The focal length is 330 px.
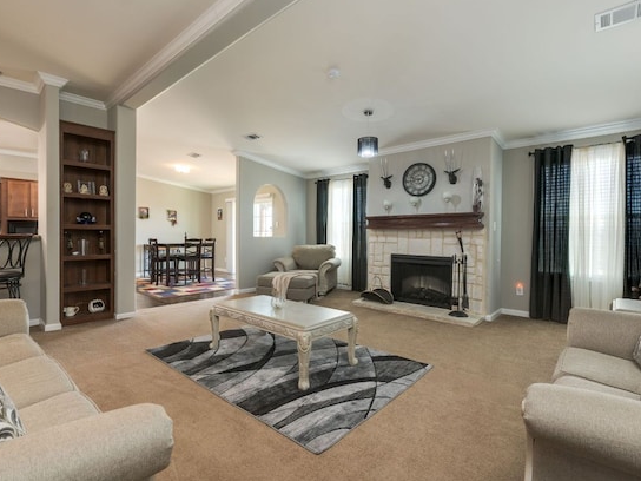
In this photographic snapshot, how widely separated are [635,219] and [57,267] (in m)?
6.81

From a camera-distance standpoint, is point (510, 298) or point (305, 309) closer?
point (305, 309)

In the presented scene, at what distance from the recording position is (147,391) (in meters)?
2.27

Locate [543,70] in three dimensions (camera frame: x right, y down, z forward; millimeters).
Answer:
(1989, -1527, 3029)

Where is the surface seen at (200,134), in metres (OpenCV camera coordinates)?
(-1.92, -1.69, 5.11)

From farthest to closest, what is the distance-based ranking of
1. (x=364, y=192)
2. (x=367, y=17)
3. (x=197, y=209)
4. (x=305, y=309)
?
(x=197, y=209) → (x=364, y=192) → (x=305, y=309) → (x=367, y=17)

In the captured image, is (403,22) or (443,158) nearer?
(403,22)

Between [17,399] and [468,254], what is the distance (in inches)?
188

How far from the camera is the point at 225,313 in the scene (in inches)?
117

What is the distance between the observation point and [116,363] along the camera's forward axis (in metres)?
2.73

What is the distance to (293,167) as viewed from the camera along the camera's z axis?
7033mm

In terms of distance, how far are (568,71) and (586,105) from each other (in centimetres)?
98

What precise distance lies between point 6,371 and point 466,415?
261cm

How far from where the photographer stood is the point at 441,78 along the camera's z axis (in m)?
3.21

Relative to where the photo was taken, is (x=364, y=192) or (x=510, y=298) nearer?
(x=510, y=298)

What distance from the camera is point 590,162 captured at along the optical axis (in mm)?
4422

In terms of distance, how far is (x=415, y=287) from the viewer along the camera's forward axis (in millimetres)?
5216

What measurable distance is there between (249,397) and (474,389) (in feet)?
5.44

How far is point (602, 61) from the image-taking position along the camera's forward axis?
9.49 feet

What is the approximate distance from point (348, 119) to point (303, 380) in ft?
10.7

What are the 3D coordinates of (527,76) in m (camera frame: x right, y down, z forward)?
(1.91, -1.53, 3.14)

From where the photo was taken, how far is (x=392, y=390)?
7.97ft

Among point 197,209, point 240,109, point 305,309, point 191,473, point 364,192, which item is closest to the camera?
point 191,473
